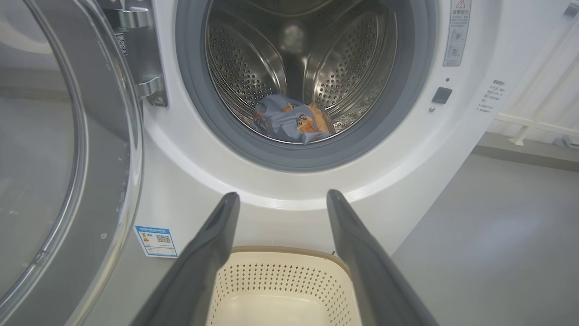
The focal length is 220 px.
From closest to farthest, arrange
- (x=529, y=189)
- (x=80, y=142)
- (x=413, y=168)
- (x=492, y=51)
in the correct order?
(x=80, y=142) → (x=492, y=51) → (x=413, y=168) → (x=529, y=189)

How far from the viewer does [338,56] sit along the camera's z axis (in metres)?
0.576

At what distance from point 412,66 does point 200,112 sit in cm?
29.4

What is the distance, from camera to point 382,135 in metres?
0.350

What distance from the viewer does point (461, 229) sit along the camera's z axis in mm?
736

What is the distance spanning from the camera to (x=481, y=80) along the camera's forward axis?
0.938 feet

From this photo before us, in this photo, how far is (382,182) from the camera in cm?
39.1

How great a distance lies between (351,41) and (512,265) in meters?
0.827

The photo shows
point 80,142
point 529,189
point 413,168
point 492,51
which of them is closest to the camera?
point 80,142

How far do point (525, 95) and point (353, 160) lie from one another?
1512mm

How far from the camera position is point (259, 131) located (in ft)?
1.389

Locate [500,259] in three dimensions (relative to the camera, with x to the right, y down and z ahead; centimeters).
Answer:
(66.0, 32.1, 65.3)

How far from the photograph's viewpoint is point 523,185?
104.1cm

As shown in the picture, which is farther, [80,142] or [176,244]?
[176,244]

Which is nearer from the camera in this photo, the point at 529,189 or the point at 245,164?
the point at 245,164

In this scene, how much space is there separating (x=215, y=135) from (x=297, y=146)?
0.487 ft

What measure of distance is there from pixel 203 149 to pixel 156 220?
18.3cm

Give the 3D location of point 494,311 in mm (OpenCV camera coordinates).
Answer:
(515, 389, 517)

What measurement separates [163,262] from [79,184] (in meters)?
0.374

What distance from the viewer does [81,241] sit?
0.628 ft

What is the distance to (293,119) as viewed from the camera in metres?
0.456

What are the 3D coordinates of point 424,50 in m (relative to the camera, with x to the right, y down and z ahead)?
(0.173, -0.136, 0.276)

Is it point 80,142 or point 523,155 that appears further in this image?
point 523,155
